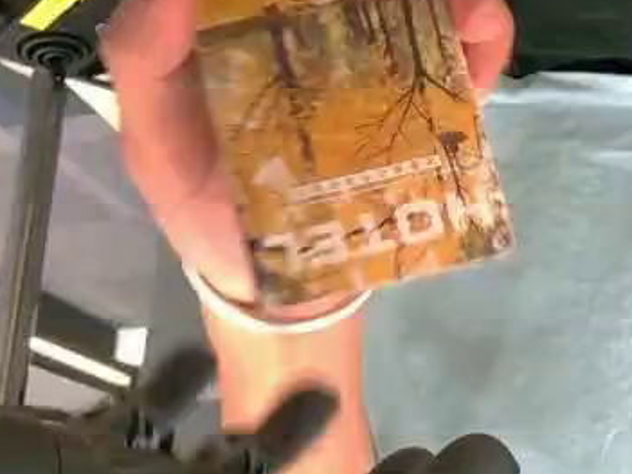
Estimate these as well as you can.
I want to know how far pixel 45,49 is from the camera.
I'd estimate 41.2 centimeters.
Figure out whether pixel 67,9 or pixel 532,127 is nearer the camera.
That would be pixel 67,9.
How far is pixel 87,56 from me, looking through this camera?
Somewhere near 42.3 centimeters.
Along the viewing direction, how far away is pixel 53,38?
Roughly 40.3 centimeters.
